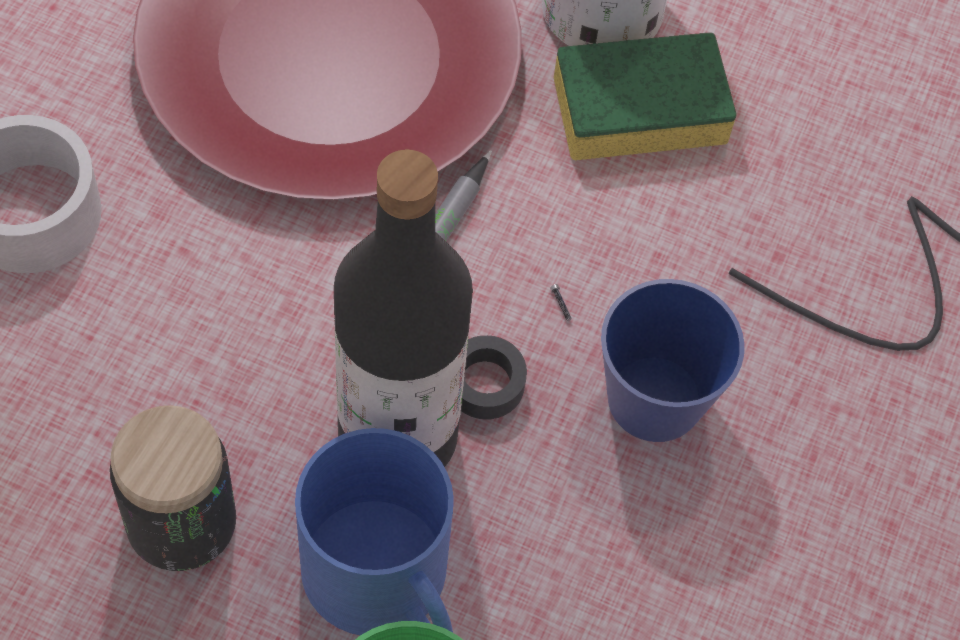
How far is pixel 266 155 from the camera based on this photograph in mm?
1258

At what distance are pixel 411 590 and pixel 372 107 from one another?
14.94 inches

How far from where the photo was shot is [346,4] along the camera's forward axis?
1330mm

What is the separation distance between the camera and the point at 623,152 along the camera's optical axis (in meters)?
1.281

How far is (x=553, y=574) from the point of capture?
1139 millimetres

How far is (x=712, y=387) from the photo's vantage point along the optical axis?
3.840 ft

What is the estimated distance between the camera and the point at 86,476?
1153 mm

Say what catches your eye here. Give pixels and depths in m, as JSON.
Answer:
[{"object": "cup", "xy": [668, 356], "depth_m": 1.206}]

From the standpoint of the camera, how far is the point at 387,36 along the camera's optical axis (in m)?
1.319

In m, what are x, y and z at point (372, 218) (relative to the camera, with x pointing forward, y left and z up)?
(1.252, 0.072, 0.068)

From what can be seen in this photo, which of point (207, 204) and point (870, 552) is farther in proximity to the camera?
point (207, 204)

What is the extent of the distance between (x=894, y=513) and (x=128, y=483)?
0.476 m

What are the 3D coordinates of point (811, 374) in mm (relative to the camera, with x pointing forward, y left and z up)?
(1214, -216, -36)

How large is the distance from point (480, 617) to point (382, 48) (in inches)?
16.62

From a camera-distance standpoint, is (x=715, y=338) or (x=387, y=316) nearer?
(x=387, y=316)

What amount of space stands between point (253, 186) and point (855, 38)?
0.451 m

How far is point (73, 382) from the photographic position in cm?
118.3
